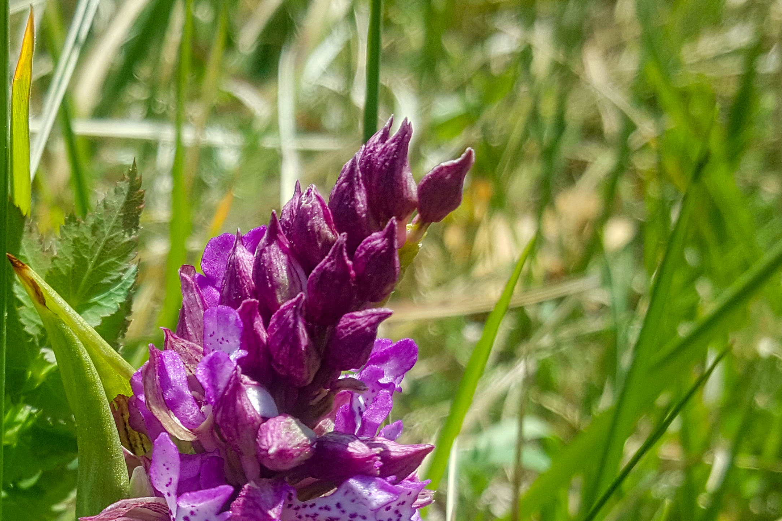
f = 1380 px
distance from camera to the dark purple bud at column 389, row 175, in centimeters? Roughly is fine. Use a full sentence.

The camera depth at the dark purple bud at column 389, row 175 is 15 cm.

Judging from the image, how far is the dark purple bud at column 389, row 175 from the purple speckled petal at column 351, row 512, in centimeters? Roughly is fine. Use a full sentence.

The Euclidean distance from the dark purple bud at column 389, row 175 to the purple speckled petal at column 351, row 512 measures 4 cm.

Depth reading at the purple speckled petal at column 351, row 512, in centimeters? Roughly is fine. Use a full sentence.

Measured from the camera, the purple speckled petal at column 351, row 512 is 15 cm away.

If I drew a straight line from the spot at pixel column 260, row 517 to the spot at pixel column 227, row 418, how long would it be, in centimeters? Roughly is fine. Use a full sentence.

The actual distance between the spot at pixel column 260, row 517 and the spot at pixel column 227, row 418 is close to 1 cm.

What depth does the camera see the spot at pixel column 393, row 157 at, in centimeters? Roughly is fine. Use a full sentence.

The spot at pixel column 393, row 157 lies at roughly 15 cm from the camera.

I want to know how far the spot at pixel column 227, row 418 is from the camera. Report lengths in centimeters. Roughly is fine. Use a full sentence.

From where the picture was taken, the spot at pixel column 227, row 418 is about 15 cm away.

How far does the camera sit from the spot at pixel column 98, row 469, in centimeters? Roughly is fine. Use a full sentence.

Seen from the camera, the spot at pixel column 98, row 469 lies at a depth of 15 cm.

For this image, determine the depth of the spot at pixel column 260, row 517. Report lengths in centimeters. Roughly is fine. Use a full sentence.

Looking through the camera, the spot at pixel column 260, row 517 is about 14 cm away.

